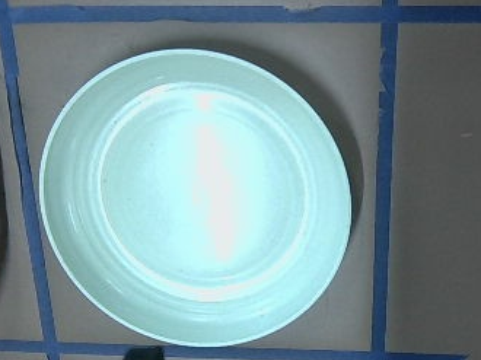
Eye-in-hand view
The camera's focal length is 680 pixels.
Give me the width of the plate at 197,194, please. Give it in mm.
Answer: 195 millimetres wide.
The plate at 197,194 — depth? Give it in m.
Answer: I'd estimate 0.442 metres.
